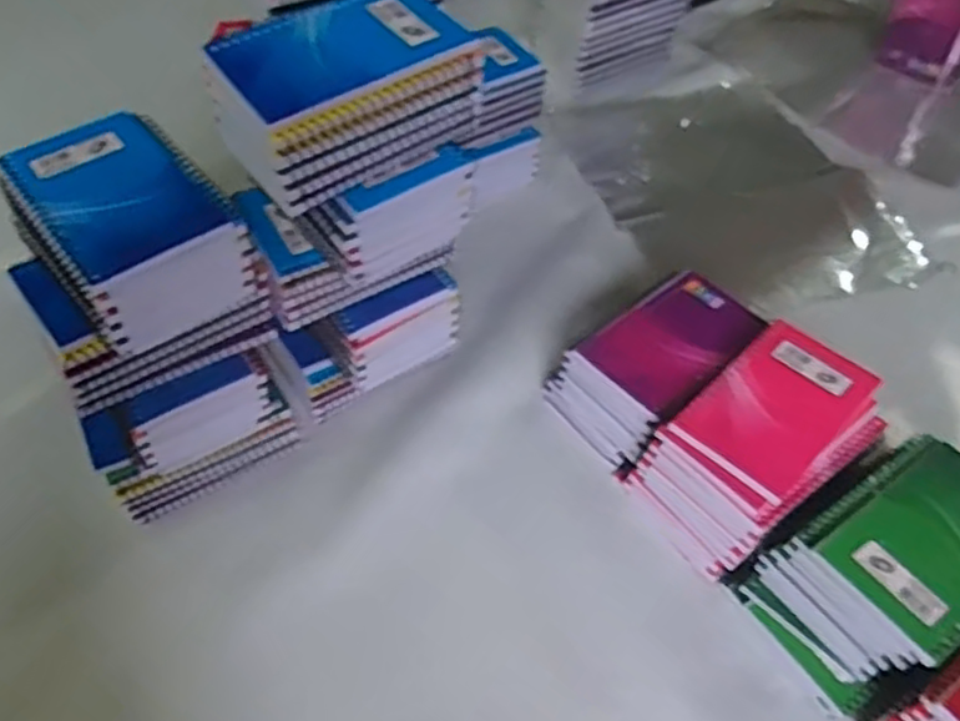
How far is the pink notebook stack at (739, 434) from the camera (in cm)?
55.9
